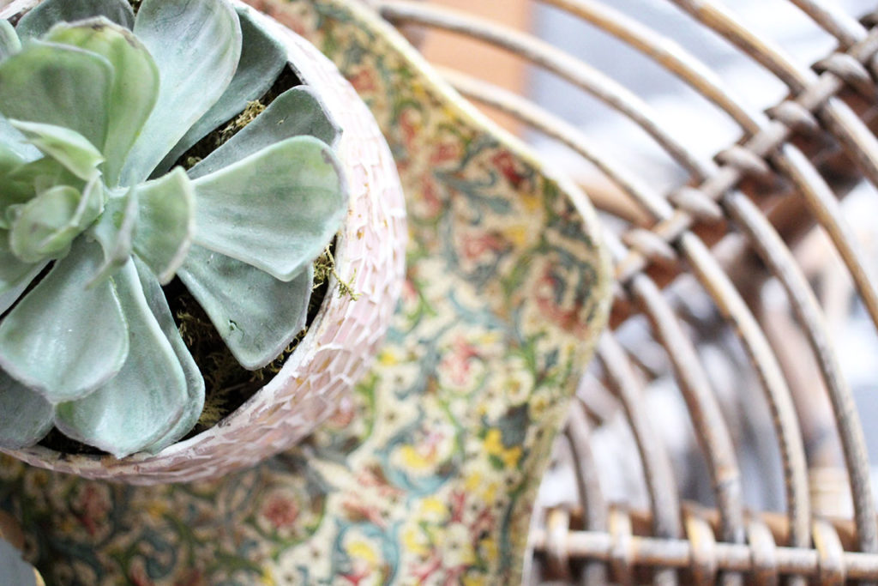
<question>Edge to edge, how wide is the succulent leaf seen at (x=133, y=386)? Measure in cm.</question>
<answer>approx. 3.7 centimetres</answer>
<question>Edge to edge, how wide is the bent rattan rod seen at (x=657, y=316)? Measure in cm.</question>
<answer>approx. 0.8 centimetres</answer>
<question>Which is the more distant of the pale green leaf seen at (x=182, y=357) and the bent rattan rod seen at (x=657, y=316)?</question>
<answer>the bent rattan rod</answer>
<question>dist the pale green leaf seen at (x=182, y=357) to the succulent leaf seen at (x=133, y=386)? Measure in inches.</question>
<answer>approx. 0.6 inches</answer>
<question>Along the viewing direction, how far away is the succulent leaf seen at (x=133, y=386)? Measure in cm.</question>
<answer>approx. 34.2 centimetres</answer>
